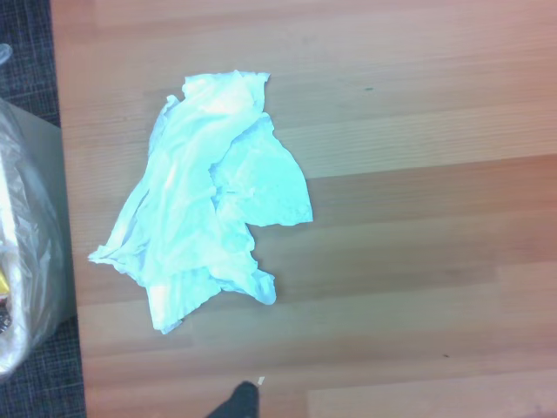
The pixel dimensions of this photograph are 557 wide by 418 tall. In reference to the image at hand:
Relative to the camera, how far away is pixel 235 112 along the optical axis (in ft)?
1.622

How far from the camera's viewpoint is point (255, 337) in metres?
0.498

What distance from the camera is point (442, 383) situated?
0.494 metres

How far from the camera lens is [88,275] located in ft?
1.646

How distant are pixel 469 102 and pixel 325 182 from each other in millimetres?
158

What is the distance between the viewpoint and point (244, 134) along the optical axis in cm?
50.1

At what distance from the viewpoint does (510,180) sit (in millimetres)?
502

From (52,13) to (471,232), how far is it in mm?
458

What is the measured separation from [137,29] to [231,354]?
1.078 feet

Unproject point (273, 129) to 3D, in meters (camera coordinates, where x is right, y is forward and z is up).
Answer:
(-0.012, 0.504, 0.080)

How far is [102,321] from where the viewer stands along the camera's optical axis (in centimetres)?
49.9

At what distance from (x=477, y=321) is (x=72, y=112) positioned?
1.428ft

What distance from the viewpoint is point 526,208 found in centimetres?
50.1

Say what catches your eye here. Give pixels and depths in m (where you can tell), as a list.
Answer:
- crumpled white tissue (210, 210): 0.488 m
- white trash bin (30, 262)

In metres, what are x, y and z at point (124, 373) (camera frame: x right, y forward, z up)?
(-0.153, 0.498, -0.153)
